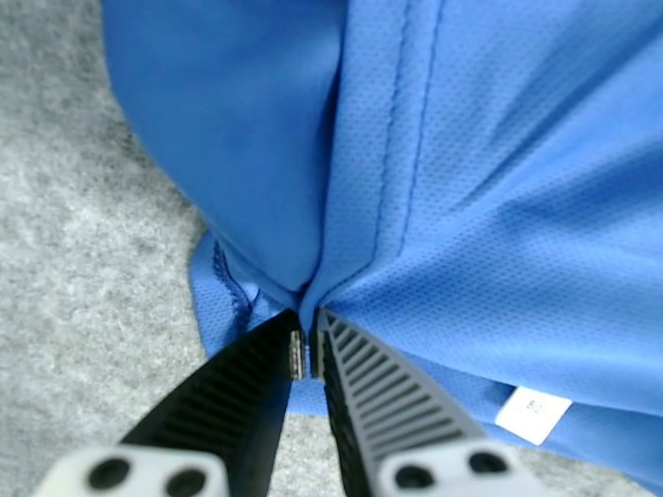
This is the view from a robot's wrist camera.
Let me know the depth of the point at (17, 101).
about 109 mm
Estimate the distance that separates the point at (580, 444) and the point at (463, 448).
about 111 mm
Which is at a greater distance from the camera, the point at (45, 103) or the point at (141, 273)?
the point at (141, 273)
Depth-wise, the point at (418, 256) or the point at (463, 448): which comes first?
the point at (463, 448)
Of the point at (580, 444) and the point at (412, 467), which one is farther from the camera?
the point at (580, 444)
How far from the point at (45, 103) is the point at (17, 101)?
about 7 mm
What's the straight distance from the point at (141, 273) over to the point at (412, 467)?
about 92 mm
